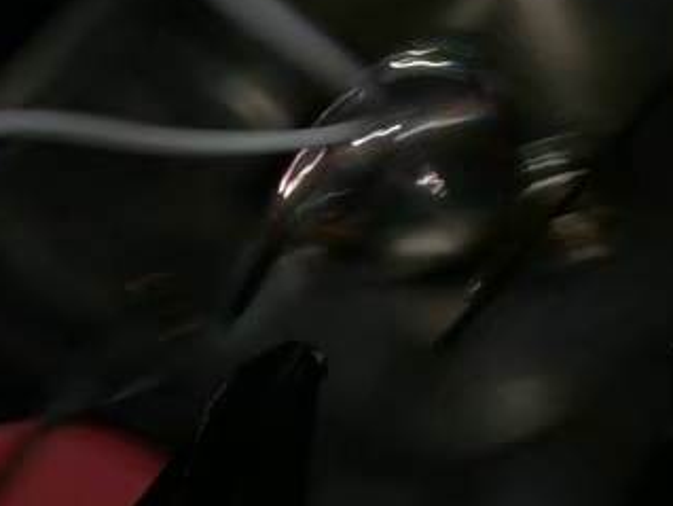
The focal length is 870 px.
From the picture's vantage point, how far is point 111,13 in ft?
1.60

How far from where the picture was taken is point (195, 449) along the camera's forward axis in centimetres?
8.6

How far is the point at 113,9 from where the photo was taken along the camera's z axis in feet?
1.61

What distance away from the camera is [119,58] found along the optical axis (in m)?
0.49

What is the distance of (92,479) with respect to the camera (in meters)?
0.20

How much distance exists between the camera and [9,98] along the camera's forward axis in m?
0.46
